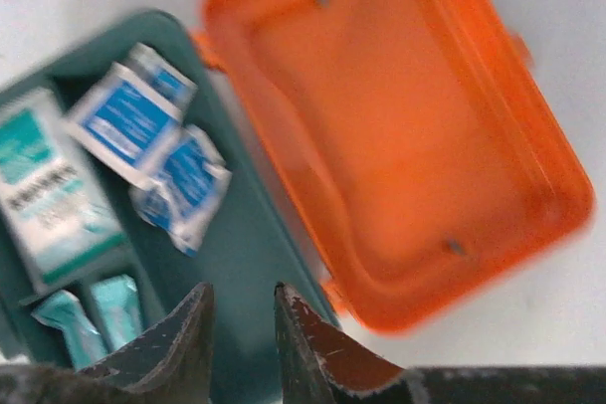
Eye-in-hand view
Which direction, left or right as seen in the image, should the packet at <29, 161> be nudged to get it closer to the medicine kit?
Right
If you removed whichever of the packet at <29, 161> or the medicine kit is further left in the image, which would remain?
The medicine kit
